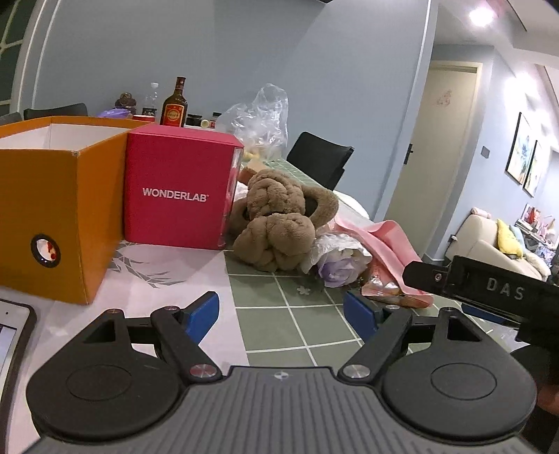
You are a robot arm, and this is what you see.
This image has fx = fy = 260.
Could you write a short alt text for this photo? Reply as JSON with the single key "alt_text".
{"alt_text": "A black gripper in front of a table holding boxes, a fuzzy brown item and crumpled wrapping, with a door behind"}

Report the depth value at the brown bottle seen at (174,105).
82.7 cm.

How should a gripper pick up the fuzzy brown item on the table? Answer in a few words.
Gently squeeze its soft body.

Roughly how much farther back than the point seen at (297,321) is the brown plush knotted toy seen at (280,224)?
4.0 cm.

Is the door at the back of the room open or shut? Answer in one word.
Shut

Guess how far the red WONDERLAB box seen at (178,189) is from the lens.
24.4 cm.

what is distance of the spot at (294,137) to the camera
122.9 cm.

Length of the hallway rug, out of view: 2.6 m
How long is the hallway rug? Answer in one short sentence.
The hallway rug is 2.6 m long.

